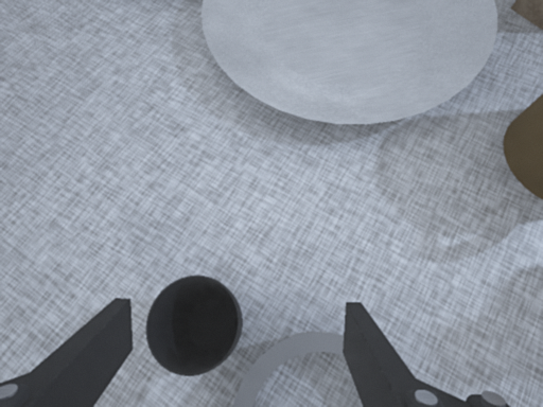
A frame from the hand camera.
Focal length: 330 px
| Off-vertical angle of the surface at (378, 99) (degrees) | 67 |
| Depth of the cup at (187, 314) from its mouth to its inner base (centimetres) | 4 |
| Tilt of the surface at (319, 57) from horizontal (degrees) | 0 |
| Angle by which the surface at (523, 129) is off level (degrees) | 90 |
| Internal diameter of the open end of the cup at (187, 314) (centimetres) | 5 |
